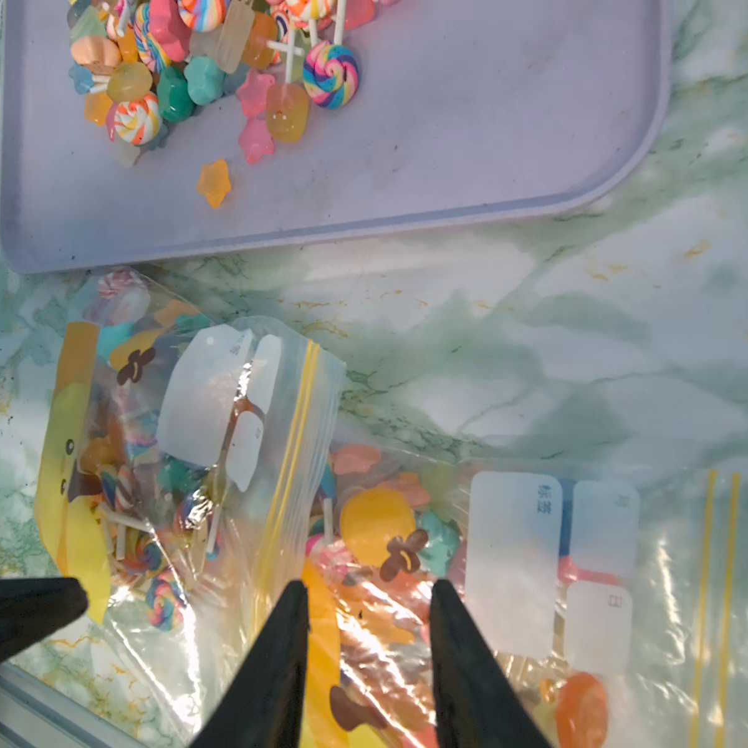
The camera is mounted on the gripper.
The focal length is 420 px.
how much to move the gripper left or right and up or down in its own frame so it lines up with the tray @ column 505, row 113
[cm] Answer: right by 5.7 cm, up by 9.7 cm
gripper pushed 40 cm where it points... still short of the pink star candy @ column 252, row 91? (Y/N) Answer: N
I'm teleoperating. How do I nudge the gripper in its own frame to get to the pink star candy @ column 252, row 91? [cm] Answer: left by 5.4 cm, up by 10.9 cm, forward by 18.0 cm
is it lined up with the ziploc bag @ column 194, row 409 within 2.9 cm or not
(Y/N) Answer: N
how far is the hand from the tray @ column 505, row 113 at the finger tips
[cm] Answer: roughly 17.0 cm
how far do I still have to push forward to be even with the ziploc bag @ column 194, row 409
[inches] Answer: roughly 3.5 in
